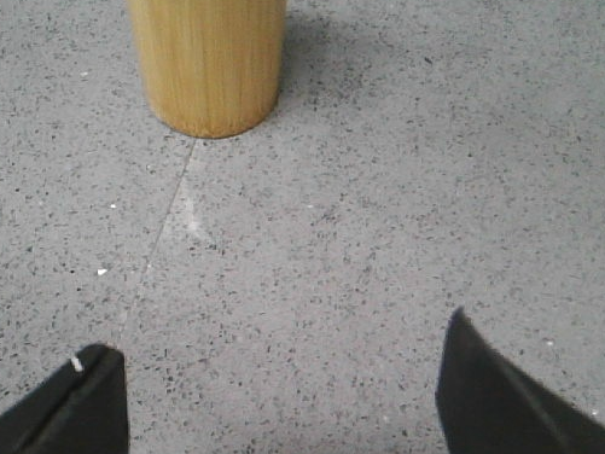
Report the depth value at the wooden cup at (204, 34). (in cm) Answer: 27.2
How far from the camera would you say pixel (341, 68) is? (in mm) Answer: 374
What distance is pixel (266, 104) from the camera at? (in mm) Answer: 339
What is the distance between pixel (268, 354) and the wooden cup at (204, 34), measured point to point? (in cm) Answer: 15.2
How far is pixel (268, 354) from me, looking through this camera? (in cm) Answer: 27.9
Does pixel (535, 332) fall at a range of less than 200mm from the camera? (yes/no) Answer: No
